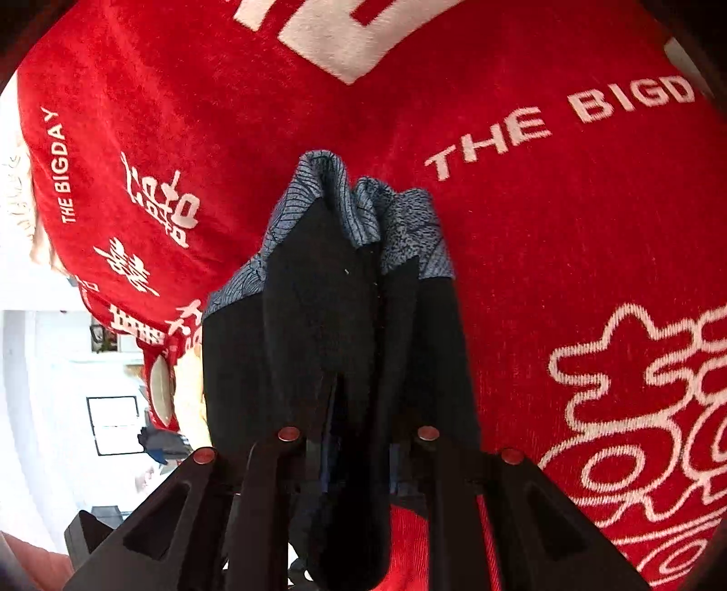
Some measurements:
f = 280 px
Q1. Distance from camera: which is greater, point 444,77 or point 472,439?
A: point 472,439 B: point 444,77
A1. B

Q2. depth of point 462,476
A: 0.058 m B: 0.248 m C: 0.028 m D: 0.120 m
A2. A

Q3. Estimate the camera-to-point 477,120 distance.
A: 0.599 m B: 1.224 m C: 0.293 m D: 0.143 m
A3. D

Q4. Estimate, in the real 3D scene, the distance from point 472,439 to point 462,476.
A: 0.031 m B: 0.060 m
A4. B

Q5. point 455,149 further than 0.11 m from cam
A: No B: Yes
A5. B

